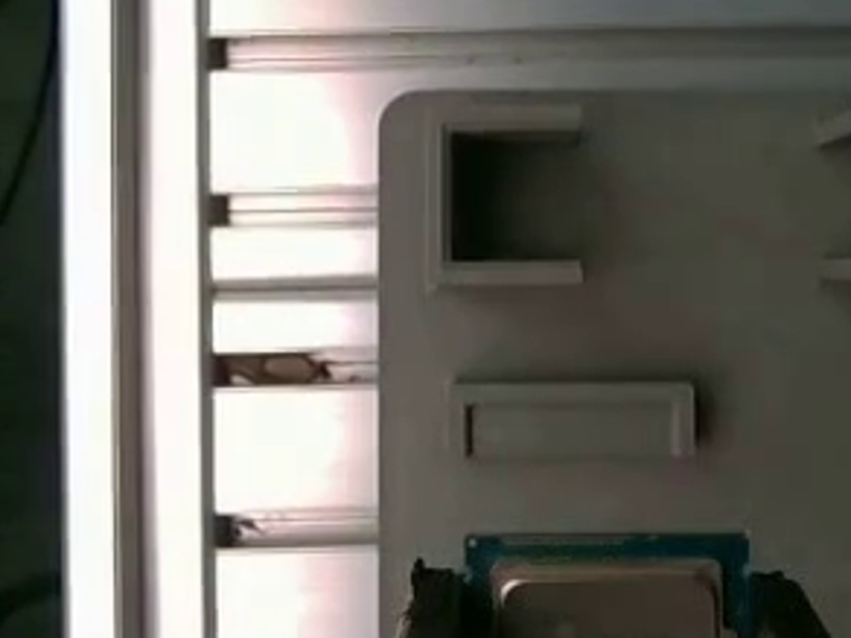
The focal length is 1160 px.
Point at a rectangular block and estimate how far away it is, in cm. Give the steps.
Pixel: (502, 420)
Opposite edges: (456, 424), (695, 419)
Span in the image = sqrt((695 - 456)**2 + (424 - 419)**2) = 239 px
Actual span ~ 5.6 cm
Distance from the camera = focal length * actual span / span in the image = 1160 * 5.6 / 239 = 27.2 cm
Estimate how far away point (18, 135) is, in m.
1.129
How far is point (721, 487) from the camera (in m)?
0.281
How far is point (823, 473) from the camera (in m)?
0.282
